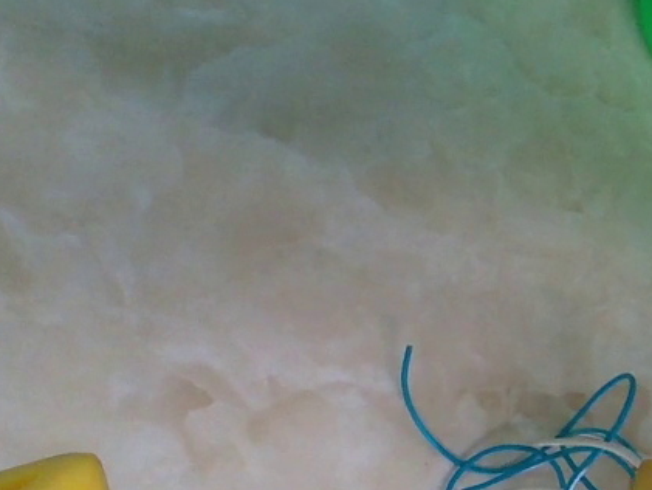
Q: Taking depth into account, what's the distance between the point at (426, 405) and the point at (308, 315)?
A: The vector from the point at (426, 405) to the point at (308, 315) has a length of 48 millimeters.
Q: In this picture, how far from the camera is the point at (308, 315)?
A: From the viewpoint of this photo, the point at (308, 315) is 181 millimeters away.
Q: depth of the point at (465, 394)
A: The point at (465, 394) is at a depth of 194 millimeters.
